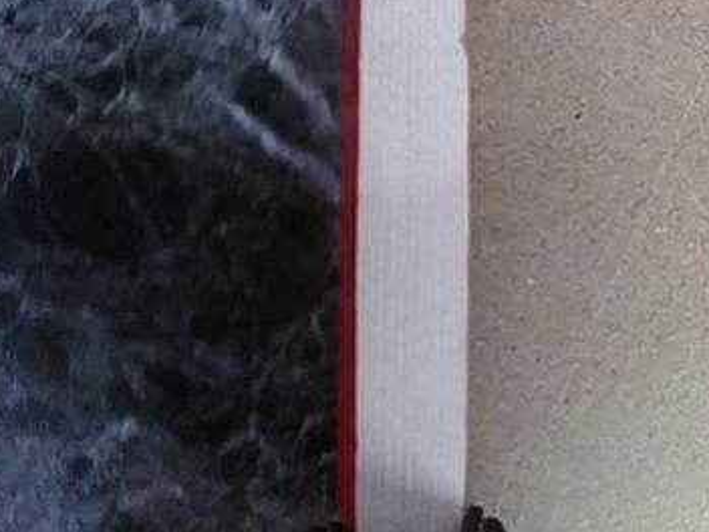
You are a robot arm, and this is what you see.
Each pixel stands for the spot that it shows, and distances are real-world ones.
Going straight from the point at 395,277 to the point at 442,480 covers three centimetres.
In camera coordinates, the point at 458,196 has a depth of nine centimetres.
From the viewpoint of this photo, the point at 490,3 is ten centimetres away.
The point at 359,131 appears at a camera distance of nine centimetres.
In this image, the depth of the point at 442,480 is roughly nine centimetres.
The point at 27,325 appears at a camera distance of ten centimetres.
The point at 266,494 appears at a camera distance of eleven centimetres.
